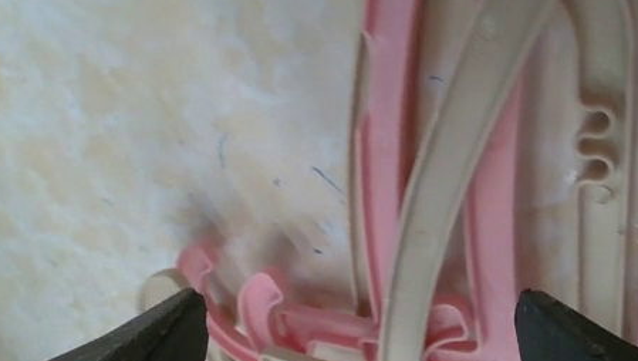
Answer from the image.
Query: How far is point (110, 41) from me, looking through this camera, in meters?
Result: roughly 0.265 meters
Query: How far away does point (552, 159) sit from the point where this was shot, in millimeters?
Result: roughly 182 millimeters
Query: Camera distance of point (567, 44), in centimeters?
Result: roughly 16.2 centimeters
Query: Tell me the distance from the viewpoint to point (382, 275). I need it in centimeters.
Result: roughly 23.1 centimeters
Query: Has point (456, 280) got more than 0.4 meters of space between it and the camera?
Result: no
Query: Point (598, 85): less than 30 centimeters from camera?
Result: yes
